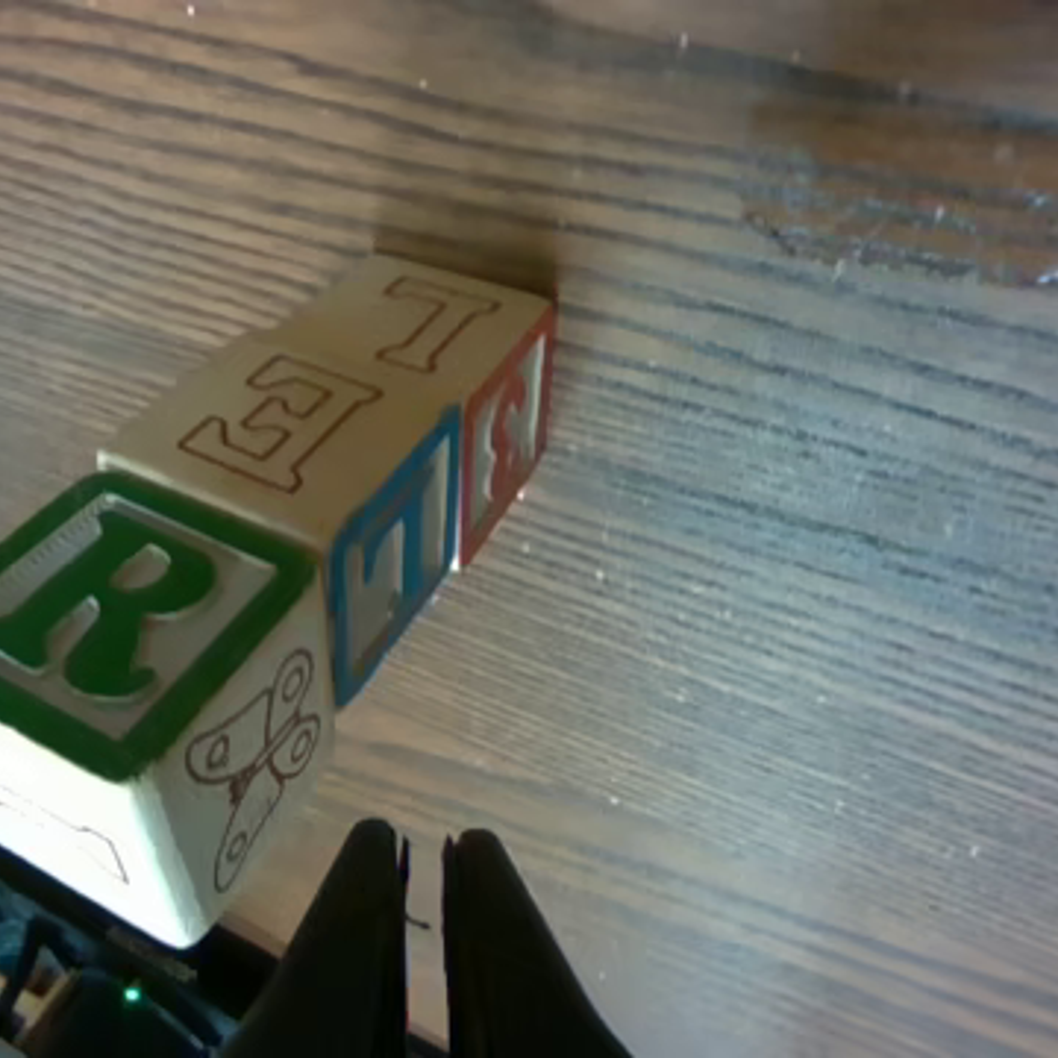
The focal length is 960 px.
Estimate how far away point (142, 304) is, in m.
0.177
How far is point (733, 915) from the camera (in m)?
0.207
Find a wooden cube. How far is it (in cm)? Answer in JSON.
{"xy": [110, 665], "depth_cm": 8.4}
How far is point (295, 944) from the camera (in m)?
0.069
